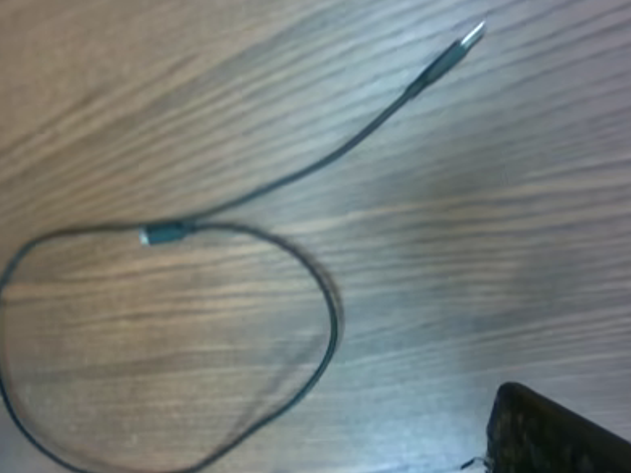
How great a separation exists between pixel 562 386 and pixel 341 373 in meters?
0.124

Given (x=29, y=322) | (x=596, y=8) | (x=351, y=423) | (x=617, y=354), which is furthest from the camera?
(x=29, y=322)

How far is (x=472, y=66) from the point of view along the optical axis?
295 millimetres

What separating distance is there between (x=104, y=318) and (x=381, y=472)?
216 mm

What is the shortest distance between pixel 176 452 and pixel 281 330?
0.129 m

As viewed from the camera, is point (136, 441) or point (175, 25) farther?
point (136, 441)

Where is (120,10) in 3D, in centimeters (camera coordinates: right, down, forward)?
(-12.7, -14.8, 32.2)

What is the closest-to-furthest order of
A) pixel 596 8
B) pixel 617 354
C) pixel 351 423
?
1. pixel 596 8
2. pixel 617 354
3. pixel 351 423

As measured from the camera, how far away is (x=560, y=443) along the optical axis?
0.084 m

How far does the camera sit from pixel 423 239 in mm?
317

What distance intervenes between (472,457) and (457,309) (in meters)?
0.093

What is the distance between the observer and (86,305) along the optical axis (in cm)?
36.8

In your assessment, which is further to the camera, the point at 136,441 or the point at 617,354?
the point at 136,441

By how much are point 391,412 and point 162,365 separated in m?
0.158

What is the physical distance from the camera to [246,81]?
317 mm

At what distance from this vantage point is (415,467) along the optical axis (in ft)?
1.132

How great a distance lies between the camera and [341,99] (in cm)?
30.9

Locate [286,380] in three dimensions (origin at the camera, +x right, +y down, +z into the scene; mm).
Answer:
(-20, 94, 349)

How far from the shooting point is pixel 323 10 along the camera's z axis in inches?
11.88

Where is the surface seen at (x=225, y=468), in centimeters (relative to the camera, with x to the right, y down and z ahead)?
(-6.5, 16.5, 37.1)

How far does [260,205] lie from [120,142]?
0.107m

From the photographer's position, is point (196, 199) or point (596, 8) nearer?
point (596, 8)

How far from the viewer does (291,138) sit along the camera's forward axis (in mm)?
319
